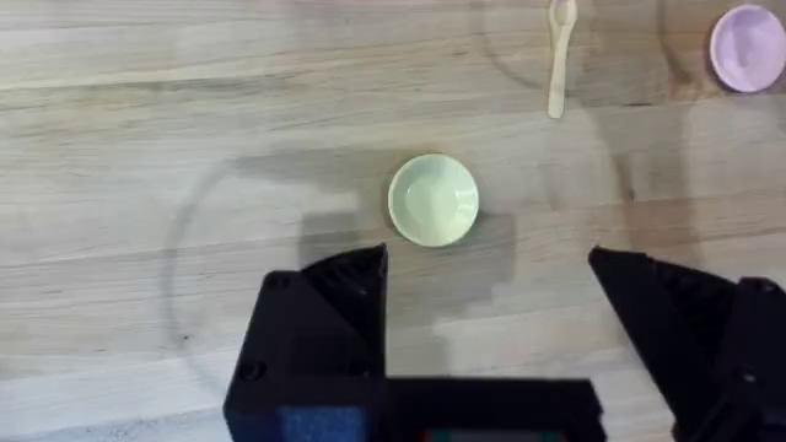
What's the actual width across the pale yellow-green dish?
Answer: 0.079 m wide.
If you measured straight from the pink plate seen at x=749, y=36 to the pale yellow-green dish seen at x=432, y=194 with a ruler, what would you get?
Answer: I'd say 0.341 m.
